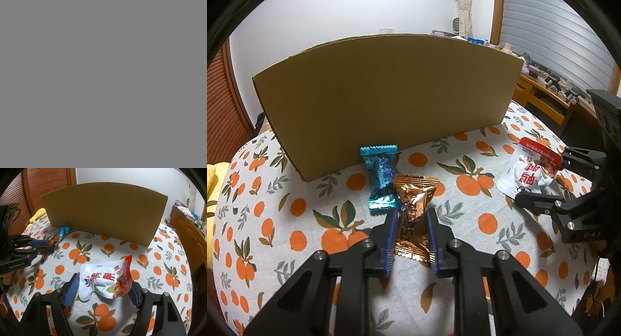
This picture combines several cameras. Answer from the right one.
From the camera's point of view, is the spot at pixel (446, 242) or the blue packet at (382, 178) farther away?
The blue packet at (382, 178).

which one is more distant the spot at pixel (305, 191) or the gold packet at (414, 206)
The spot at pixel (305, 191).

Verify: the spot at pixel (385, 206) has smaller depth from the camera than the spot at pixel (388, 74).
No.

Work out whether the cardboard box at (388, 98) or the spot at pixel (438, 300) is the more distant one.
The cardboard box at (388, 98).

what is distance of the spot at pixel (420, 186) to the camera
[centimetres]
12.4 centimeters.

